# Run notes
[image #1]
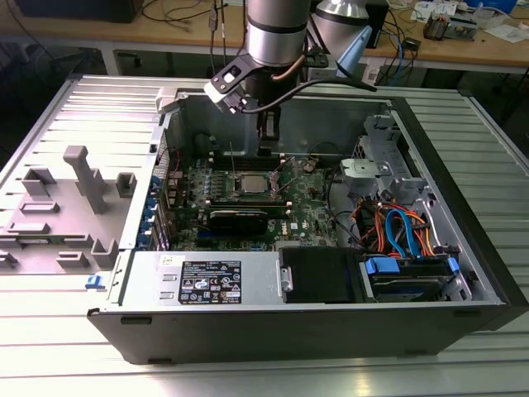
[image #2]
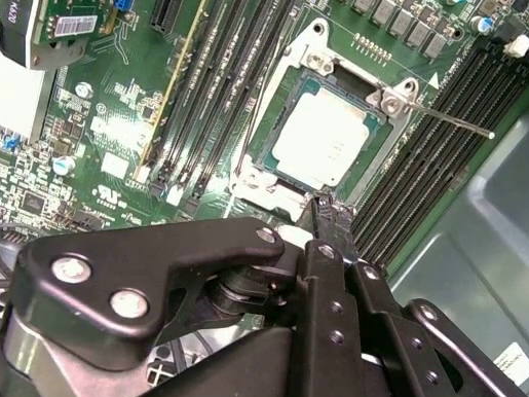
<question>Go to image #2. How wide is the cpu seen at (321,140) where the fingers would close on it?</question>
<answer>4.3 cm</answer>
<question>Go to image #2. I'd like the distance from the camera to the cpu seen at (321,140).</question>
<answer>21.8 cm</answer>
